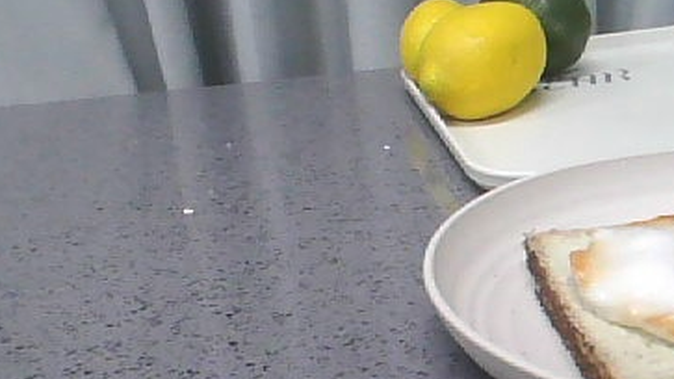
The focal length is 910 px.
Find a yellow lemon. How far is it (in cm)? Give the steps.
Location: (479, 60)
Edge pixels: (418, 61), (544, 61)
Size in the image = 544 - 418 = 126 px
Actual size ≈ 7.3 cm
Depth = focal length · actual size / size in the image = 910 · 7.3 / 126 = 52.7 cm
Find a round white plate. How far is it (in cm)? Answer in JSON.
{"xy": [476, 270], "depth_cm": 32.1}
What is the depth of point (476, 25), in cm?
50.5
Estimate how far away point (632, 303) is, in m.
0.262
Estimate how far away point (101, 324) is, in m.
0.339
